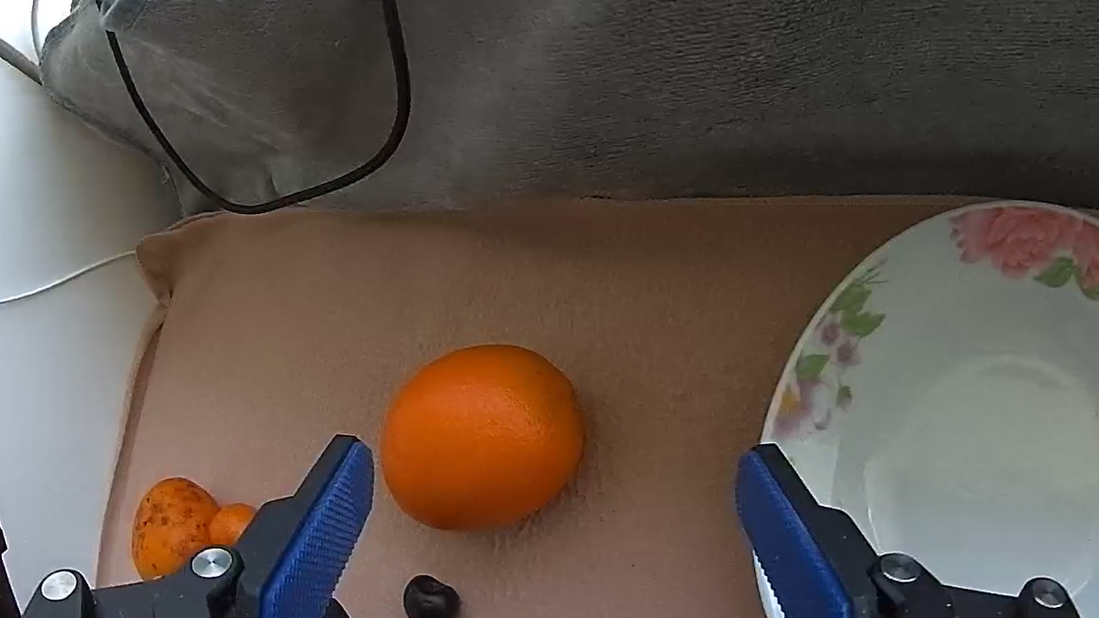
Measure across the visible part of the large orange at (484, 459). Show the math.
Physical span ≈ 6.2 cm
Opposite edges: (466, 348), (495, 524)
Span in pixels = √((495 - 466)² + (524 - 348)²) = 178 px
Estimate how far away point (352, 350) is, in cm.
28.6
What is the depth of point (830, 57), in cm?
11.6
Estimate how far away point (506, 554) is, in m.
0.213
